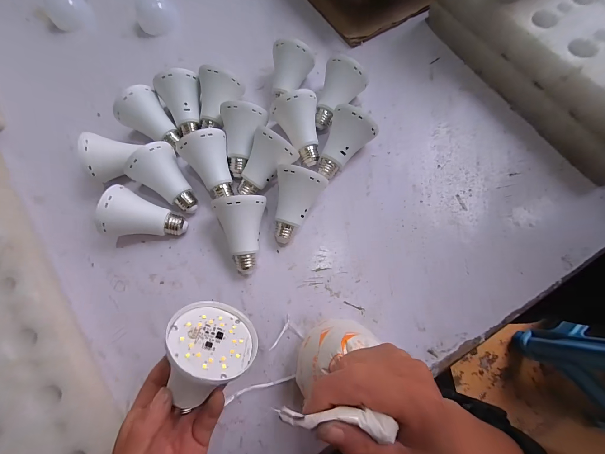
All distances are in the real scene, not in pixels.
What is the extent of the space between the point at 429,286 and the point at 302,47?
0.354m

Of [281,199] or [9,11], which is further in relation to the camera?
[9,11]

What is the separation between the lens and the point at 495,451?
7.58 inches

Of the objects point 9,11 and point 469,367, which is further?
point 469,367

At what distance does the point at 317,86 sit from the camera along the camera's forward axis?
409mm

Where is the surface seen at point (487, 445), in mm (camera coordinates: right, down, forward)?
(138, 163, 195)

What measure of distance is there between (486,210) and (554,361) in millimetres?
932

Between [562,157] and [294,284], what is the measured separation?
0.397 m

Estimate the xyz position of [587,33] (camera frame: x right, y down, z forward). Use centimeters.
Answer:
(35.6, -24.2, 32.6)

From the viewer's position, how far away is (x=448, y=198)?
345 mm

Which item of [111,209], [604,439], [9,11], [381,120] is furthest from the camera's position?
[604,439]

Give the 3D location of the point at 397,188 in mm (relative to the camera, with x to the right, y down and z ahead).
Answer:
(128, -51, 351)

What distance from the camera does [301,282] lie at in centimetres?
32.1

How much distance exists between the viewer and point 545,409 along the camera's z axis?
0.876 meters

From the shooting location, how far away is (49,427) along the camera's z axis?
0.849 feet

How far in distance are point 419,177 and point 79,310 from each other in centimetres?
46.2

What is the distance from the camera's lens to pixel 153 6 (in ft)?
1.444

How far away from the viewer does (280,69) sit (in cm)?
37.0

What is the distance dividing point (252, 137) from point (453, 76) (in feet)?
1.083

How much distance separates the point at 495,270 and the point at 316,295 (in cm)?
22.0

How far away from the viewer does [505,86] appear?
1.239 feet

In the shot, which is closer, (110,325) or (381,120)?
(110,325)

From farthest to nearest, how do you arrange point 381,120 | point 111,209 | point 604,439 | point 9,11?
point 604,439 > point 9,11 > point 381,120 > point 111,209
